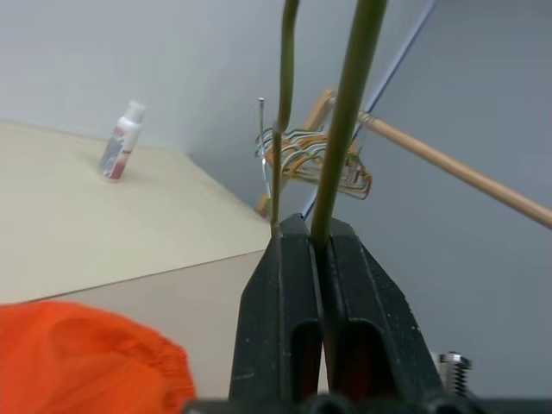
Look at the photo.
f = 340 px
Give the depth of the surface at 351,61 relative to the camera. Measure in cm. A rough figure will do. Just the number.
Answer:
6
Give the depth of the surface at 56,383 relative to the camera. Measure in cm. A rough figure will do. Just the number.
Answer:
20
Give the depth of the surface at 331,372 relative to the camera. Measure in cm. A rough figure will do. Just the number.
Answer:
7
